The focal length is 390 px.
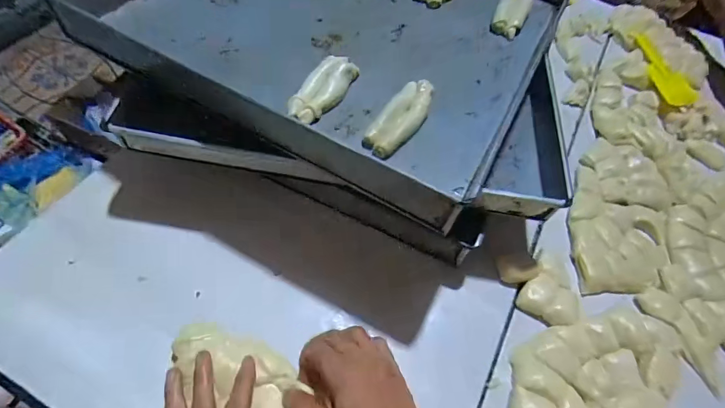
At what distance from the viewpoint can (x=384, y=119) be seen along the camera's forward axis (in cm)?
39.9

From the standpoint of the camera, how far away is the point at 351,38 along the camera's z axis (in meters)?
0.48

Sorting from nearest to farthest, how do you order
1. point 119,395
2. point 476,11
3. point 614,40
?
point 119,395 < point 476,11 < point 614,40

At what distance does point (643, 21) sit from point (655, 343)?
595 mm

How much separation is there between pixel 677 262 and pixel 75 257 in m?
0.68

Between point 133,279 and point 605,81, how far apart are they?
72.1cm

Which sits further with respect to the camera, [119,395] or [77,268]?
[77,268]

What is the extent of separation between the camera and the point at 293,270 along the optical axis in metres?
0.45

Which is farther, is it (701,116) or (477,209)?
(701,116)

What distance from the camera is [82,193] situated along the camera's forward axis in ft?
1.44

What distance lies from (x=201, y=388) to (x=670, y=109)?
29.06 inches

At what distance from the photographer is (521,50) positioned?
0.50 m

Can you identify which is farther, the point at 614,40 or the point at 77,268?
the point at 614,40

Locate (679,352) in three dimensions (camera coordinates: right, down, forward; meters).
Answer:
(0.334, 0.156, 0.415)

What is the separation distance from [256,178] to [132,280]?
0.538 feet

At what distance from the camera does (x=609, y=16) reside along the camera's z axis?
718mm

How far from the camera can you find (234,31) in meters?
0.47

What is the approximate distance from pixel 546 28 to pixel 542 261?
0.31 meters

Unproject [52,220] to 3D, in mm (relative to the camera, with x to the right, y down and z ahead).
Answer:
(-330, 18, 419)

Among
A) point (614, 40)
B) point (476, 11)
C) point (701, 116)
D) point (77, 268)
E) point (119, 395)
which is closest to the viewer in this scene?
point (119, 395)

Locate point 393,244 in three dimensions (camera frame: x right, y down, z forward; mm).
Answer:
(35, 46, 448)

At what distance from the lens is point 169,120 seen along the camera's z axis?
41.0cm

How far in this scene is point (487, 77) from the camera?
0.46 metres
